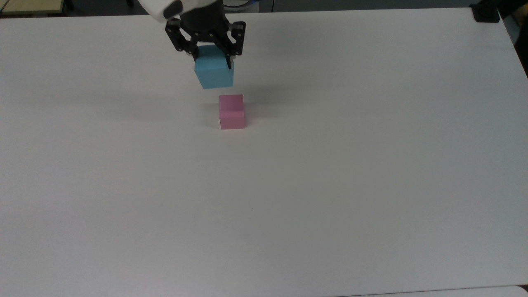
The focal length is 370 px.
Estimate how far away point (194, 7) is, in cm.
56.5
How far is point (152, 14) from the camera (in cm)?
52.4
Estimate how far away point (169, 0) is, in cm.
51.5
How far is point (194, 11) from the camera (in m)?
0.562
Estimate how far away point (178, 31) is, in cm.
65.3
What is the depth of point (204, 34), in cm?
64.1
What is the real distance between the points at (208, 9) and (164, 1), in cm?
7.5
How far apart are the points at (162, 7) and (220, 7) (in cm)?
10.5
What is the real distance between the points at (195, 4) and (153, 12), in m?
0.062
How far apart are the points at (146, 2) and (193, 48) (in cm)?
16.0
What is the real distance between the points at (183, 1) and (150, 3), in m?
0.045
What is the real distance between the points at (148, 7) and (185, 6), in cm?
5.1
